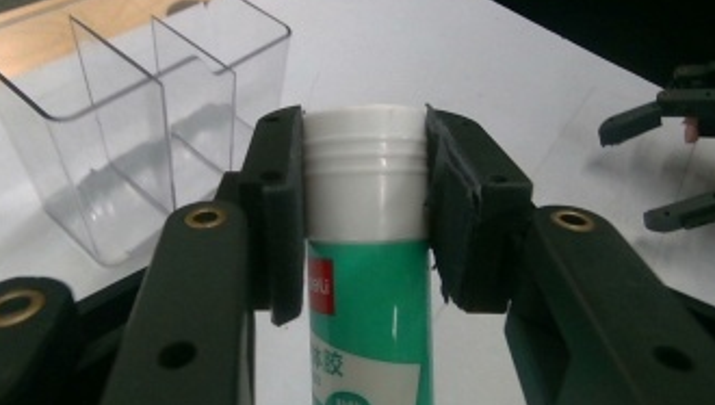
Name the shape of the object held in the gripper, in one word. Cylinder
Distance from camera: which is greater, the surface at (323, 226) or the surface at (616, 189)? surface at (616, 189)
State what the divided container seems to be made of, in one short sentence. It seems to be made of clear plastic.
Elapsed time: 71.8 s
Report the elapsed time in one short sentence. The elapsed time is 71.8 s.
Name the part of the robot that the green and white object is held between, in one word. Gripper
